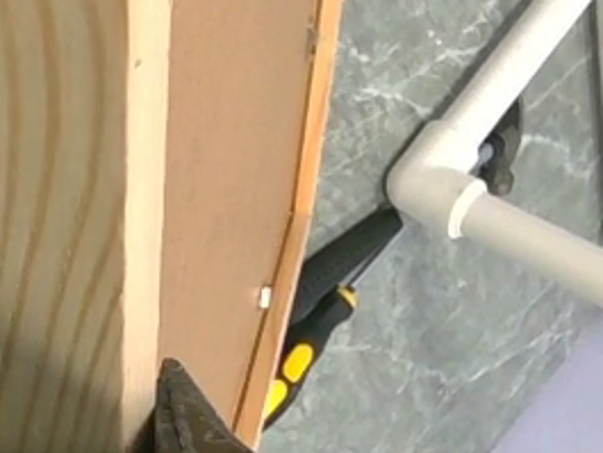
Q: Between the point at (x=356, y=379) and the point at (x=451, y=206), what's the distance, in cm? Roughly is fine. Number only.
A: 17
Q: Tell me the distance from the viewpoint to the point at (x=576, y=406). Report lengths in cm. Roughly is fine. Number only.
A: 101
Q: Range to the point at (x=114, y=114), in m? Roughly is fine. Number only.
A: 0.09
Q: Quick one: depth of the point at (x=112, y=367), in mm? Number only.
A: 102
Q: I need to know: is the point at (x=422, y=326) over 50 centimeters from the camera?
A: Yes.
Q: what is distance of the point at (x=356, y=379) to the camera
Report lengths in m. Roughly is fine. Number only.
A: 0.65
